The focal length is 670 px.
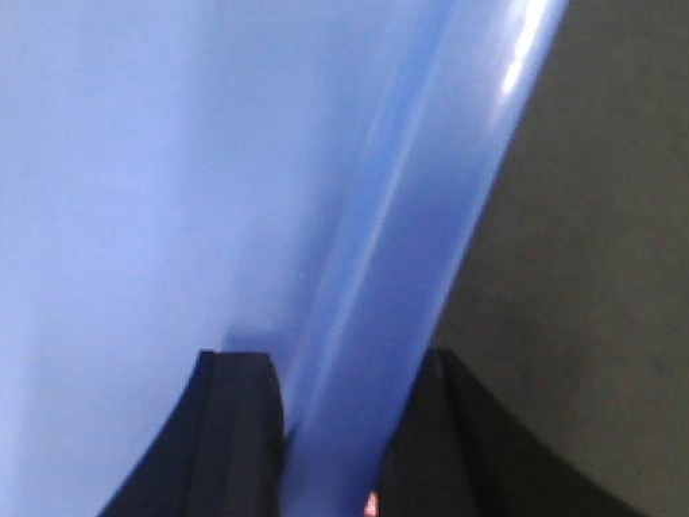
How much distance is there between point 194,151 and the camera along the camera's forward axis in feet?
0.431

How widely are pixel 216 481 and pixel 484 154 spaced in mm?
60

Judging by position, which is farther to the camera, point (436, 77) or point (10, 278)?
point (10, 278)

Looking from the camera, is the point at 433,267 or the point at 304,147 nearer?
the point at 433,267

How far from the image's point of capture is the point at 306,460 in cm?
10.8

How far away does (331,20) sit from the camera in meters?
0.124

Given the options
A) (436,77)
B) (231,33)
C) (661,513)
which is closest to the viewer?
(436,77)

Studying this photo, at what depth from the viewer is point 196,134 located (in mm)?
130

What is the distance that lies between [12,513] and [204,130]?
101 mm

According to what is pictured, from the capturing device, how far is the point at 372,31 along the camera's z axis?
0.407 ft

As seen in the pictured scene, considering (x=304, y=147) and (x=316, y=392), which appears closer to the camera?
(x=316, y=392)

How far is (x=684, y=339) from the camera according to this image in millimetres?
298

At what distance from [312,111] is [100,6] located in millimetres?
45

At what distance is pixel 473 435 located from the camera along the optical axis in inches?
3.44

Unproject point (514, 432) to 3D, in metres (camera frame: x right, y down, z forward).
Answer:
(0.022, 0.022, 0.088)

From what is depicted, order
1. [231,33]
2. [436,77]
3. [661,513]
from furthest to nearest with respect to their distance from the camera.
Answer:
1. [661,513]
2. [231,33]
3. [436,77]

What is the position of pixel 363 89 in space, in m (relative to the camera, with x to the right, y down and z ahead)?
(0.004, -0.033, 0.127)

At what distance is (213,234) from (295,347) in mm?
29

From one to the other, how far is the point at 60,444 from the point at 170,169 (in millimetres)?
69

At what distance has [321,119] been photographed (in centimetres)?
13.0

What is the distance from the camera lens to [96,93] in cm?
12.8

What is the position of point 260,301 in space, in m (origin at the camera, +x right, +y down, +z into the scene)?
(-0.017, 0.009, 0.139)

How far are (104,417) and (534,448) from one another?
0.102m
